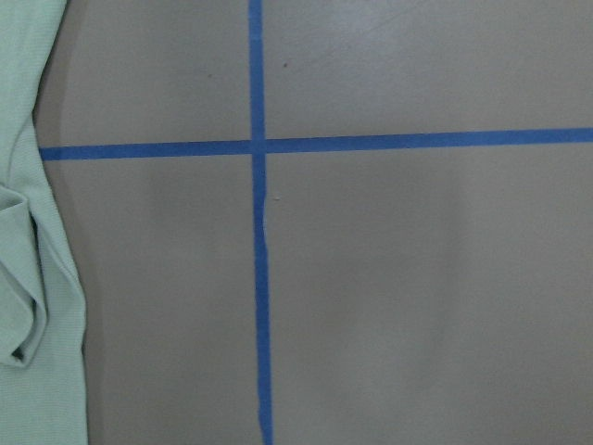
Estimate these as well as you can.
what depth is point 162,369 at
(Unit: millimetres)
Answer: 305
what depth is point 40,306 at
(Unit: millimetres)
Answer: 306
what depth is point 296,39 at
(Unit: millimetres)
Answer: 304
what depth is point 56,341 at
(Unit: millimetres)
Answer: 305
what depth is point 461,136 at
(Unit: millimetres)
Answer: 297
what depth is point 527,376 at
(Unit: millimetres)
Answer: 292
